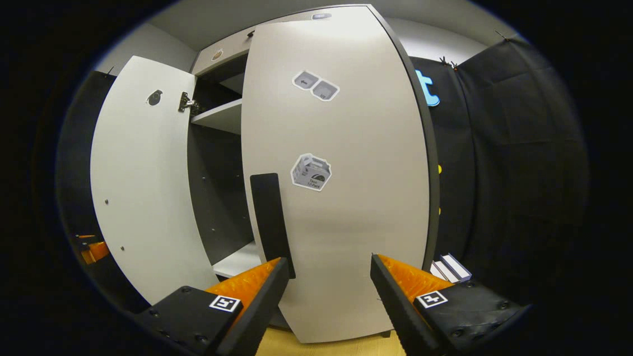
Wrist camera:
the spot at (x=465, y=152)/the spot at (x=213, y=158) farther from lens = spot at (x=465, y=152)
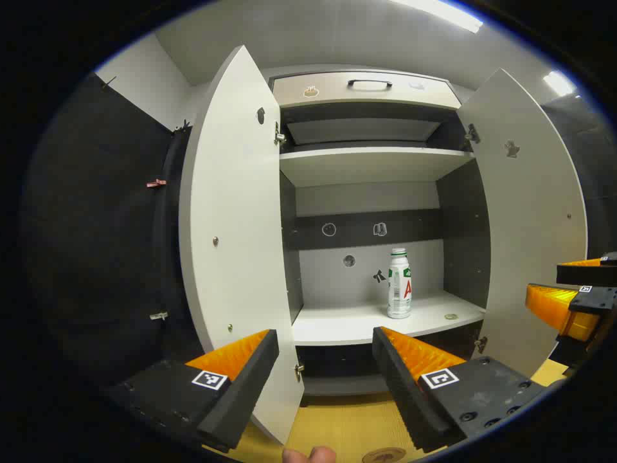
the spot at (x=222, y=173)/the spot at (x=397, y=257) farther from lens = spot at (x=397, y=257)
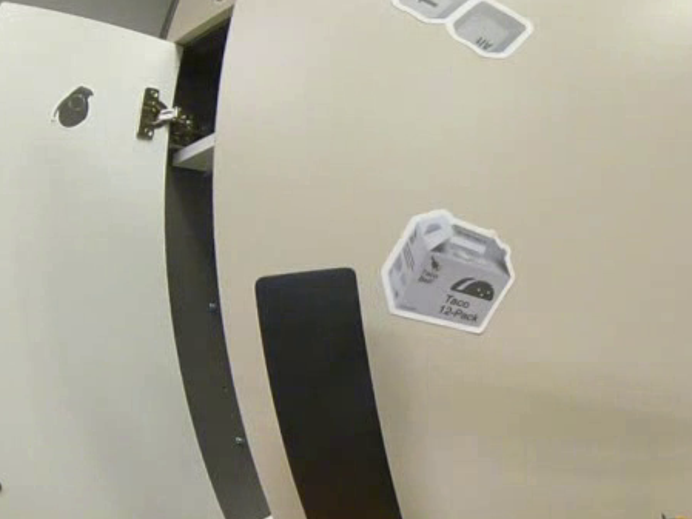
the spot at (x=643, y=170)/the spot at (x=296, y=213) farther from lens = spot at (x=296, y=213)
